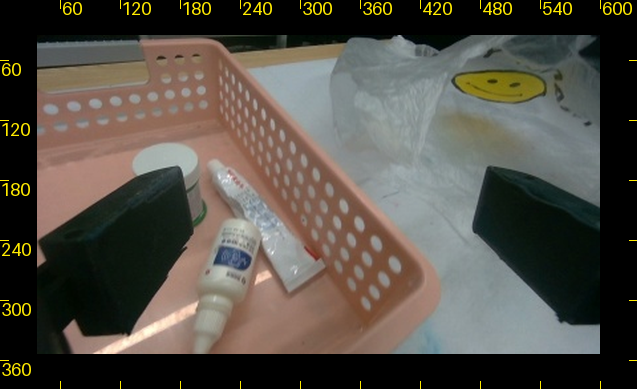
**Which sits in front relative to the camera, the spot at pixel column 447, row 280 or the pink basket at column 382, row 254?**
The pink basket at column 382, row 254, it seems.

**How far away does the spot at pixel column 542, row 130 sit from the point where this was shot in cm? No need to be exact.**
Around 44 centimeters.

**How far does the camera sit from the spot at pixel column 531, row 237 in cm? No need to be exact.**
That's 7 centimeters.

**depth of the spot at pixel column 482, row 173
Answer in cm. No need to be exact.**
Estimated at 33 centimeters.

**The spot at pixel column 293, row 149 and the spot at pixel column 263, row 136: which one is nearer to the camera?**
The closer one is the spot at pixel column 293, row 149.

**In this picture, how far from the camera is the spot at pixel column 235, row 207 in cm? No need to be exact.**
23 centimeters or so.

